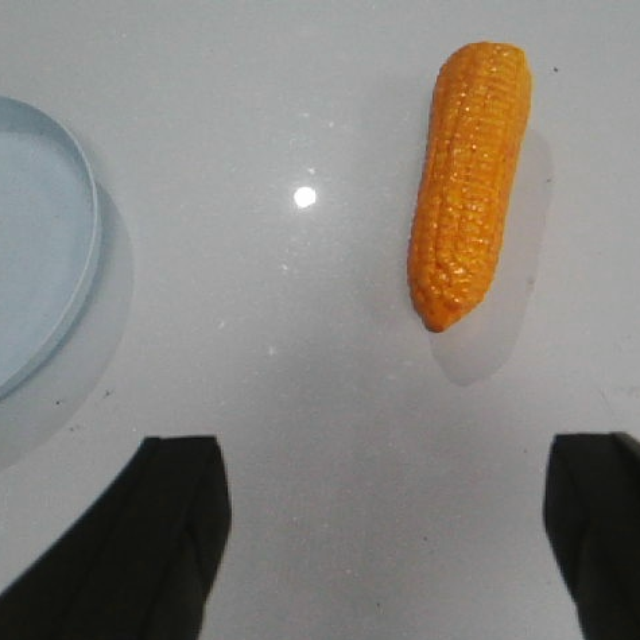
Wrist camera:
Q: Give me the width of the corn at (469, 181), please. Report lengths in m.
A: Approximately 0.038 meters.
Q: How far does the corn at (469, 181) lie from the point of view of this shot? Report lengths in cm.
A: About 27.6 centimeters.
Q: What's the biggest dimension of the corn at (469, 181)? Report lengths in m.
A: That's around 0.130 meters.
